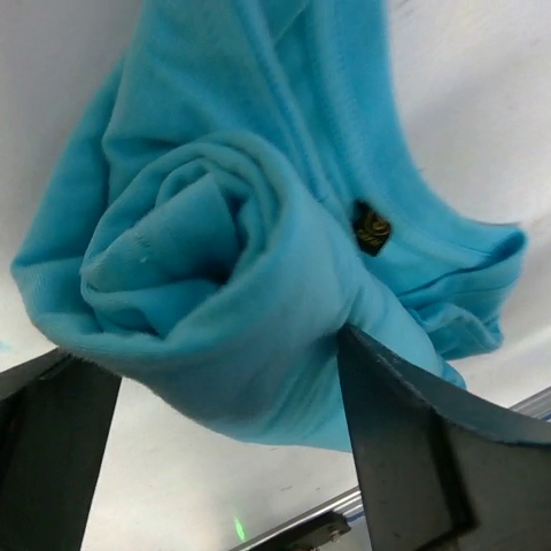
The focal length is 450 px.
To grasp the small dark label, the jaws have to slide right.
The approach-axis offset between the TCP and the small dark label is 3 centimetres.
